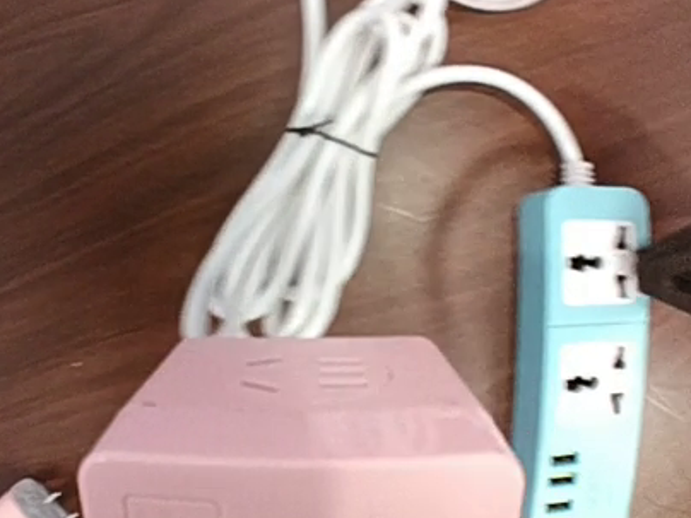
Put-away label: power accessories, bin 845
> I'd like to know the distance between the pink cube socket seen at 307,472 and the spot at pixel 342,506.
Looks like 0.7 centimetres.
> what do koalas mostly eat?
Koalas mostly eat eucalyptus leaves.
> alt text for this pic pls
A pink block, a light blue power strip and a bundled white cable on a brown wood-grain surface.
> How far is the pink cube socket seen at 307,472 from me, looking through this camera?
6.8 centimetres or so.
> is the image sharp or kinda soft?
Soft and a bit blurry
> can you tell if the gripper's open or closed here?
Not for sure, only a dark tip at the right edge is showing.
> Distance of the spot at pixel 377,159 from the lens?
Depth: 24.6 centimetres.
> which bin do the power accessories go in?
Bin 845
